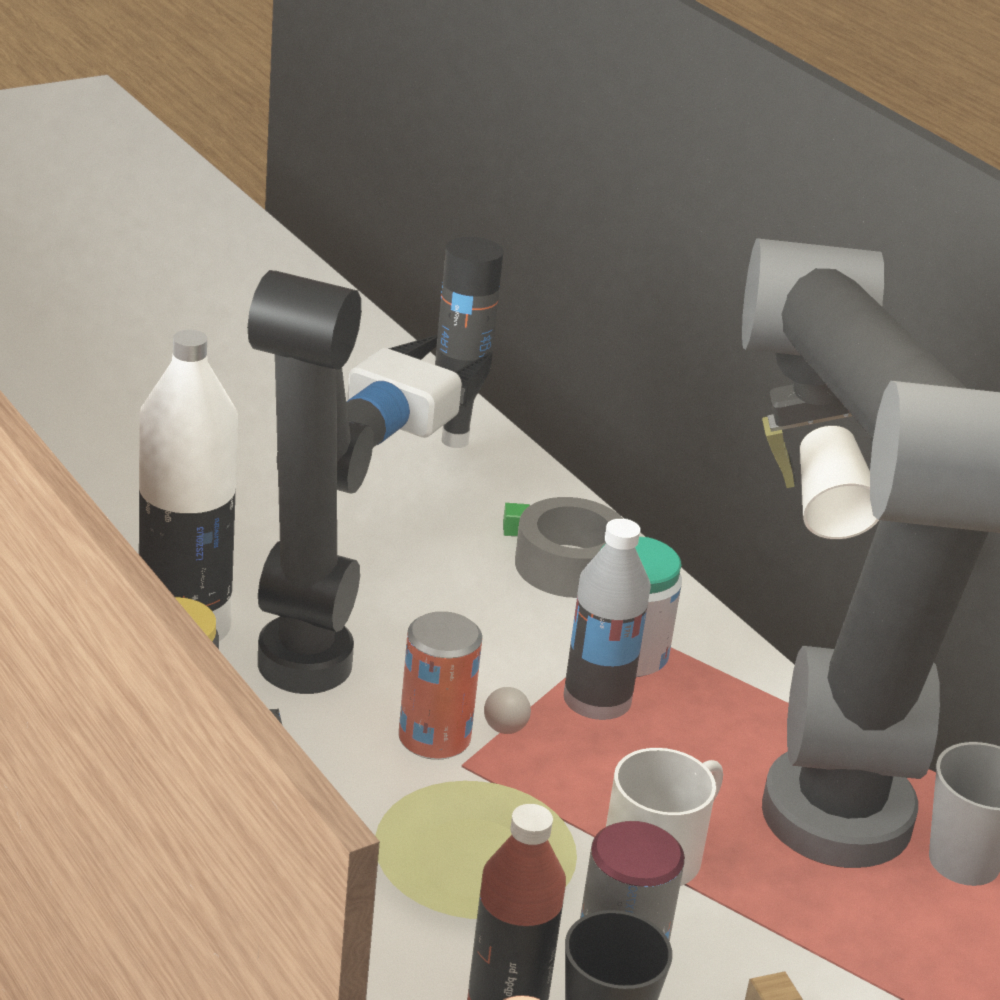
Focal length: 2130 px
Q1. Is the can near [439, 685] out past 3 feet from the camera?
1: No 2: Yes
A1. 2

Q2. If you measured straight from the block near [512, 518] to the can near [439, 685] with a ruler, what would you get?
1: 2.3 feet 2: 1.3 feet
A2. 2

Q3. Distance from the ball near [507, 710] to the spot at pixel [865, 792]?
1: 1.6 feet 2: 0.7 feet 3: 0.5 feet 4: 1.1 feet
A3. 4

Q4. distance the spot at pixel [141, 774] and the spot at pixel [842, 130]
1: 1.7 feet 2: 1.1 feet 3: 2.5 feet 4: 3.8 feet
A4. 4

Q5. So is the ball near [507, 710] further from the camera than 14 feet, would you say?
1: Yes 2: No
A5. 2

Q6. Would the block near [512, 518] be more than 10 feet from the camera in this shot?
1: Yes 2: No
A6. 2

